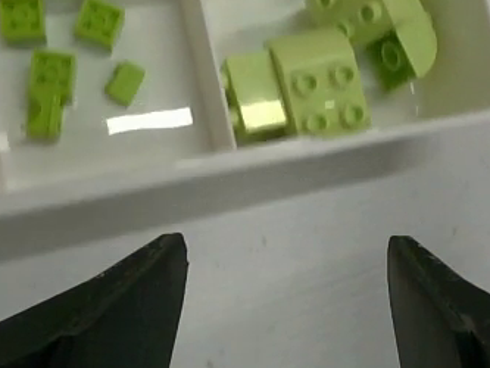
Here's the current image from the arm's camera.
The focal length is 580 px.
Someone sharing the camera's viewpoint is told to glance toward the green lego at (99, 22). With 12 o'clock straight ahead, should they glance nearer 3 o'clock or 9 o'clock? 9 o'clock
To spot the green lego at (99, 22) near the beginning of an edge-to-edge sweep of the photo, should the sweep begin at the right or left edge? left
